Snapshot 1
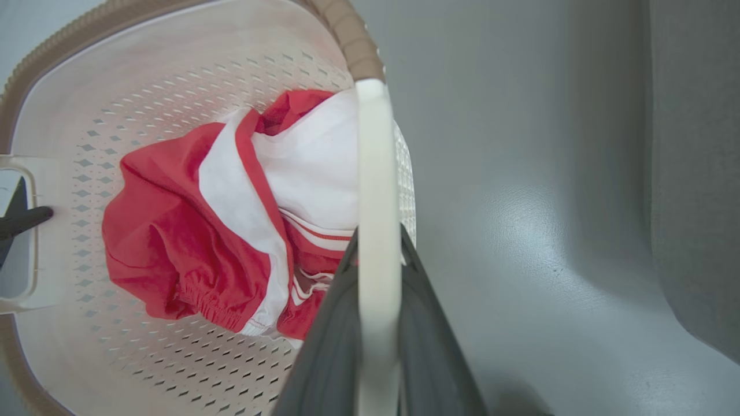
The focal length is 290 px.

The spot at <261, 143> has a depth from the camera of 7.7 inches.
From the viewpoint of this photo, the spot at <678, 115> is 7.1 inches away.
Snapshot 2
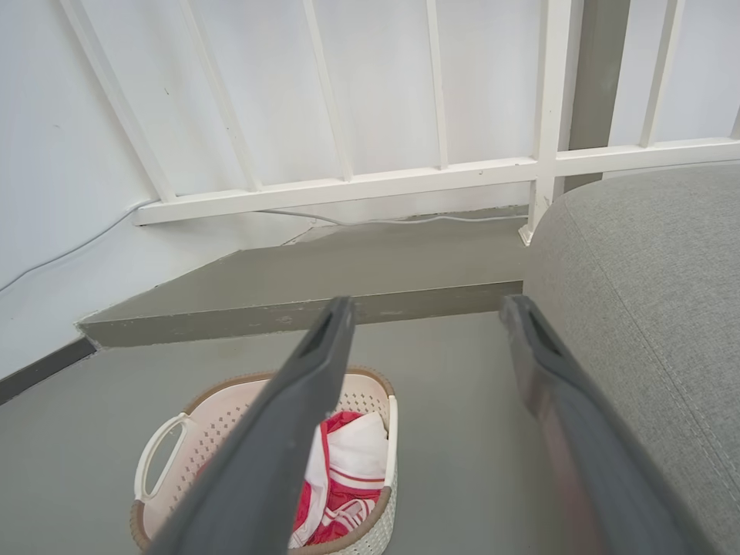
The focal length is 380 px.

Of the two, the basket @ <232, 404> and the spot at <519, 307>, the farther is the basket @ <232, 404>.
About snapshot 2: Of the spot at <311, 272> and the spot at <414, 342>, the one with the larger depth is the spot at <311, 272>.
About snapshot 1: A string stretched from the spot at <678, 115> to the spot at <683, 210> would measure 2.6 inches.
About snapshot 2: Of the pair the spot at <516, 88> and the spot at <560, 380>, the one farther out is the spot at <516, 88>.
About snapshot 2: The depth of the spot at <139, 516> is 16.2 inches.
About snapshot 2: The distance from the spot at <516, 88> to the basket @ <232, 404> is 34.3 inches.
